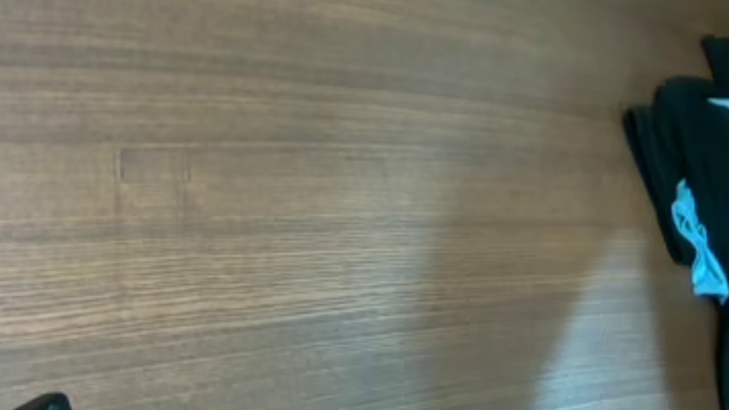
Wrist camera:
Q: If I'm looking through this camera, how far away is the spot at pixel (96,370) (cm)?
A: 33 centimetres or so.
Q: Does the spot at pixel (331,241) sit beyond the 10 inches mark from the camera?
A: Yes.
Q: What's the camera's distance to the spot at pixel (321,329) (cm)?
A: Close to 40 centimetres.
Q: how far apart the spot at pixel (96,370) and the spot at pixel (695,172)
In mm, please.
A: Best guess: 513 millimetres.
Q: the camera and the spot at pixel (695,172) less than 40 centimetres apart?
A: No.
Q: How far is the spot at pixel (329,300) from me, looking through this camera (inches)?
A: It's about 16 inches away.
